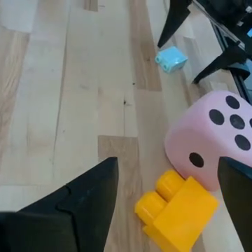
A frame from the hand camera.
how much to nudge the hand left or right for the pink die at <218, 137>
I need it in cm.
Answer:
Right: 4.9 centimetres.
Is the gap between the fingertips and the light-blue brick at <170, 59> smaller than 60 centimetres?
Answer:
Yep.
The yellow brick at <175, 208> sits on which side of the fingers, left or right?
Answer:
Right.
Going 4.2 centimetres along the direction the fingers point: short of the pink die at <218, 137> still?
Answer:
Yep.
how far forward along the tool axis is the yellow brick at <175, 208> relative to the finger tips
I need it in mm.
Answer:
71 millimetres.
